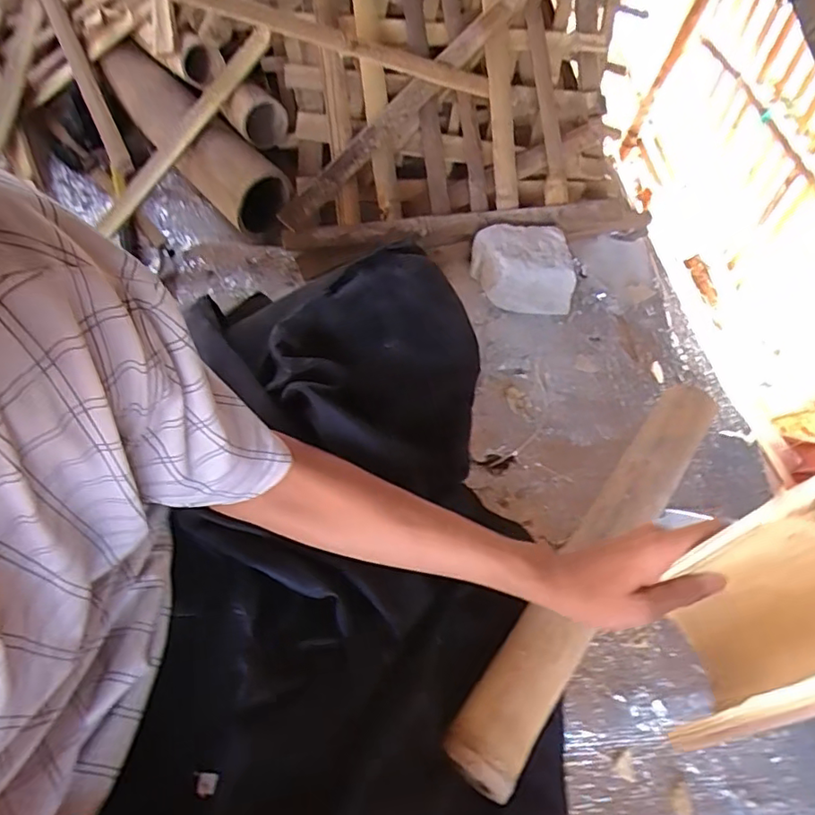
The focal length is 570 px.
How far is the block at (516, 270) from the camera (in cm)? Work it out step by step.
Edges: (470, 272), (576, 272)
Real size ~ 15.6 cm
Size in pixels = 576 - 470 = 106 px
Distance = focal length * real size / size in pixels = 570 * 15.6 / 106 = 83.9 cm
